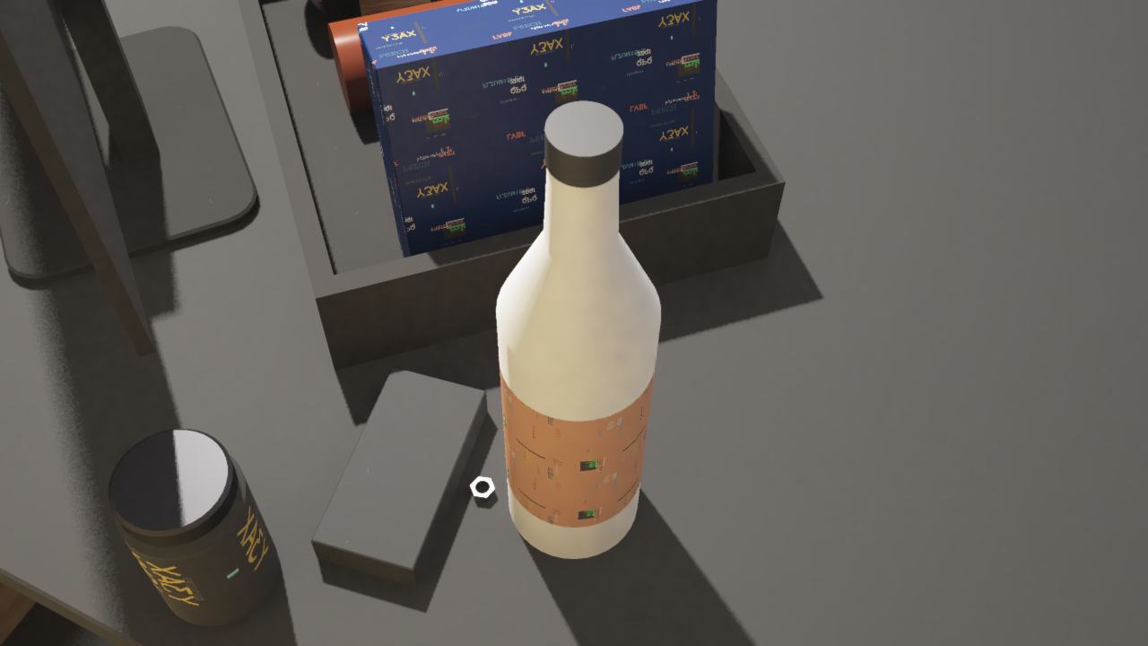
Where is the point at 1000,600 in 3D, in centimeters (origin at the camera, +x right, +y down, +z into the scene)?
(23.9, 15.5, 65.3)

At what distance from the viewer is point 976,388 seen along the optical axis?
0.74m

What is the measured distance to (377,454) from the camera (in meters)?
0.68

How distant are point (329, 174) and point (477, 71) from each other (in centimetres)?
21.3

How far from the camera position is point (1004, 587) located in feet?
2.16

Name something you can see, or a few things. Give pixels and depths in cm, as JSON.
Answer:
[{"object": "bottle", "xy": [578, 350], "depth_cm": 50.6}, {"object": "nut", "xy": [482, 483], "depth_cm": 68.7}]

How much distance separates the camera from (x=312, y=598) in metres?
0.65

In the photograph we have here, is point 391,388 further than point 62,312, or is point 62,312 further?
point 62,312

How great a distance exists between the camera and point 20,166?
0.82m

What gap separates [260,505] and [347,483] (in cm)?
5.9

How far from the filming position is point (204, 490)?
0.56 meters

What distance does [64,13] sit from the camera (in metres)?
0.72

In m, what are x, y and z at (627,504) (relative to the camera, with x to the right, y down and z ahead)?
(0.029, 0.100, 0.639)

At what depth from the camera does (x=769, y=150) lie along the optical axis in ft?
2.81

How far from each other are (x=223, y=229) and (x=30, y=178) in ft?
0.48

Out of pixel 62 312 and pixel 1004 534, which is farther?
pixel 62 312

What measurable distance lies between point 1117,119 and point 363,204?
567mm
